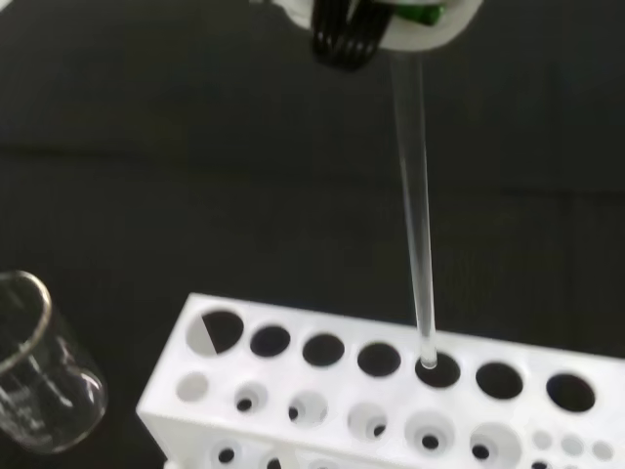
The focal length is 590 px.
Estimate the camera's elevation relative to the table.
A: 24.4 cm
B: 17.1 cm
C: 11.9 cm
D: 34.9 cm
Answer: D
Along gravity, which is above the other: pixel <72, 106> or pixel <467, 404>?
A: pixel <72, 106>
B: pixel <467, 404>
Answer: B
